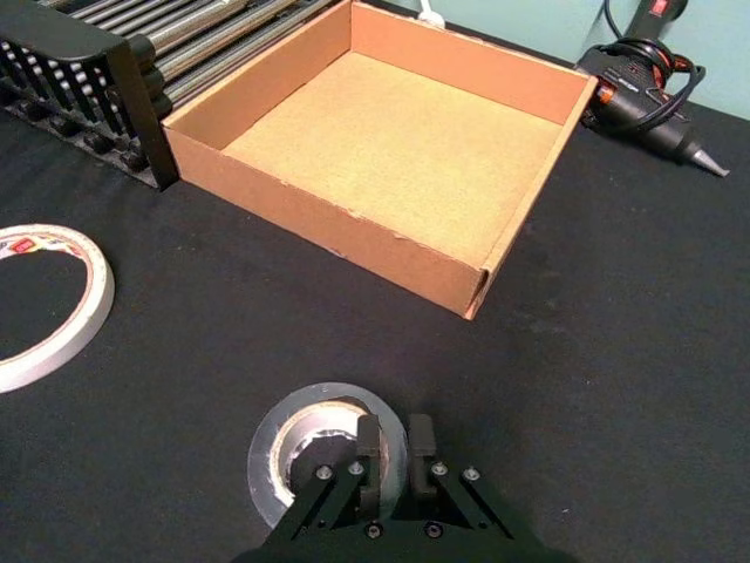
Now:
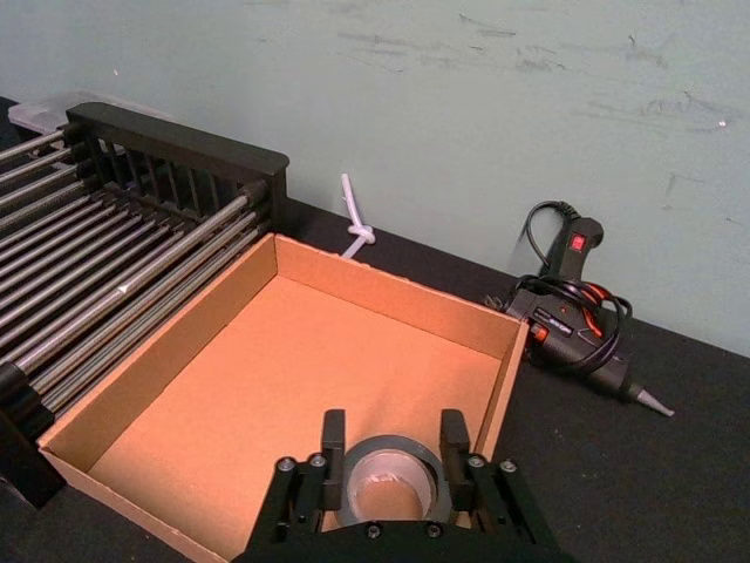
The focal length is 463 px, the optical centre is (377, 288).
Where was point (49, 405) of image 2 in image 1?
[169, 95]
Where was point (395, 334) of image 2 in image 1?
[463, 100]
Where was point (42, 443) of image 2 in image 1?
[166, 124]
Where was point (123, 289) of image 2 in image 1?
[225, 1]
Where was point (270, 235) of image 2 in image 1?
[347, 1]
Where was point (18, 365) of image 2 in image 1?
[149, 38]
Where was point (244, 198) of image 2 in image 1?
out of view
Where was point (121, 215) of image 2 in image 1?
out of view
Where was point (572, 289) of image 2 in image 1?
[647, 48]
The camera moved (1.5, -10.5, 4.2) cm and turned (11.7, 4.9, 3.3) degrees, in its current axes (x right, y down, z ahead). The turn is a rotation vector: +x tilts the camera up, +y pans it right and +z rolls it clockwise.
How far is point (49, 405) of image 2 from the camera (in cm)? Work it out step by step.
Same point in image 1: (169, 95)
Lens distortion: small
With the camera's turn undone = (169, 95) rotated by (-11.7, -4.9, -3.3) degrees = (125, 206)
Disparity in y = 206 - 405 = -199 px
Pixels from centre = 206 - 288 = -82 px
Depth = (focal length · move down - pixels from centre · move ahead) / disparity = (463 · (-10.5) - (-82) · 4.2) / (-199) = (-4861.5 - (-344.4)) / (-199) = -4517.1 / (-199) = 22.7 cm
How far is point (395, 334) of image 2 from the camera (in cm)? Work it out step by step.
Same point in image 1: (463, 100)
Lens distortion: small
With the camera's turn undone = (463, 100) rotated by (-11.7, -4.9, -3.3) degrees = (411, 201)
Disparity in y = 201 - 334 = -133 px
Pixels from centre = 201 - 288 = -87 px
Depth = (focal length · move down - pixels from centre · move ahead) / disparity = (463 · (-10.5) - (-87) · 4.2) / (-133) = (-4861.5 - (-365.4)) / (-133) = -4496.1 / (-133) = 33.8 cm
